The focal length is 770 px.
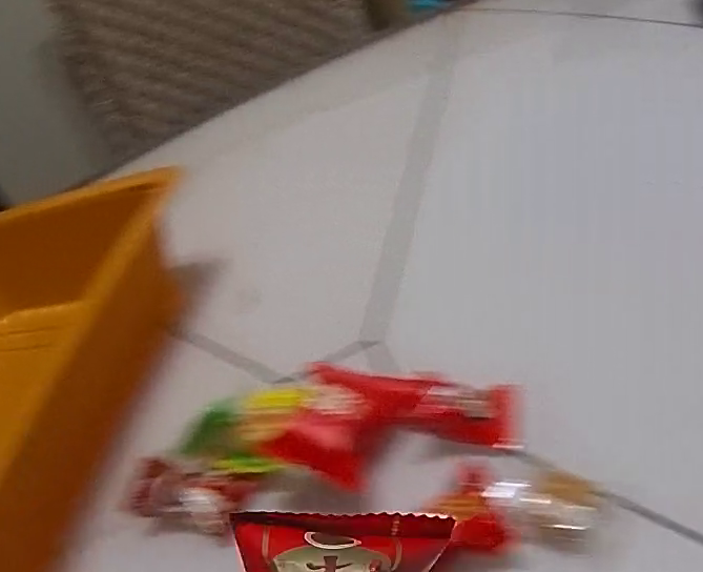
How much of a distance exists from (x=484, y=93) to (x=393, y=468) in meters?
0.299

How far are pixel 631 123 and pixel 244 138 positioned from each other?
0.286 meters

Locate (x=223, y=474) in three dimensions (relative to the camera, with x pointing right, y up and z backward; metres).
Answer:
(-0.053, -0.077, -0.316)

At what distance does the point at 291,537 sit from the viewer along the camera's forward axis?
145 mm

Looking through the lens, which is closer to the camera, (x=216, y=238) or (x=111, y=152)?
(x=216, y=238)

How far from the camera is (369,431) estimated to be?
0.984 ft

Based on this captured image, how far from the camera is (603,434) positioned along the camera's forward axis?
281 millimetres

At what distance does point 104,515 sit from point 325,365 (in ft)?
0.410

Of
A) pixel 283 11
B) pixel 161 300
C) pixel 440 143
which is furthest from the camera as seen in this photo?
pixel 283 11

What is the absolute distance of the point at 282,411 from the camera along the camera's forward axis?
331 millimetres

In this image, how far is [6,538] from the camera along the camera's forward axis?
0.296m

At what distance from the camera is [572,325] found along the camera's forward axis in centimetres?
32.9

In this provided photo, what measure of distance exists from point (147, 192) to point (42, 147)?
1.143 metres

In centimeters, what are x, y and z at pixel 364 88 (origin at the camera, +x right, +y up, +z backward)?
(1.0, 14.9, -57.8)

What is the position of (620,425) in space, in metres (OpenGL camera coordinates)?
(0.102, -0.050, -0.282)

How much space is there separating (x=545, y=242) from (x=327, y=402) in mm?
146

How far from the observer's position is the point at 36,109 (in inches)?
54.64

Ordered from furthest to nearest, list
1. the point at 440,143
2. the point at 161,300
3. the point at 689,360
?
the point at 440,143
the point at 161,300
the point at 689,360

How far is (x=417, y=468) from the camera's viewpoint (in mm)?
300

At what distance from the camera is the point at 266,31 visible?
46.10 inches

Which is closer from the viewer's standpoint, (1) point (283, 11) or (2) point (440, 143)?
(2) point (440, 143)

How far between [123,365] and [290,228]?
13.1 cm

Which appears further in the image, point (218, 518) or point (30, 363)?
point (30, 363)
